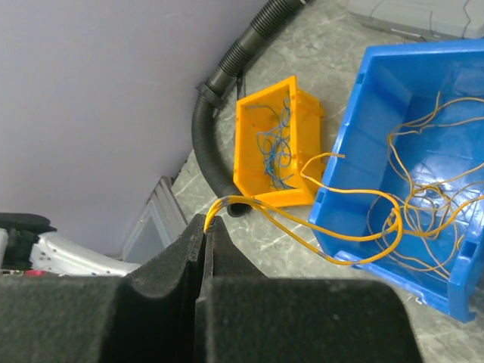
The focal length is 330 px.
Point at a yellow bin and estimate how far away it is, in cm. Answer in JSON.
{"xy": [258, 120], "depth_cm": 56.5}
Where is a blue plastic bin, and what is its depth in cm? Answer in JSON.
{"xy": [482, 68], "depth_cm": 29.8}
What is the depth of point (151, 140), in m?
0.759
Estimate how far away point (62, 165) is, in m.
0.703
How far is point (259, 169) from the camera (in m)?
0.551
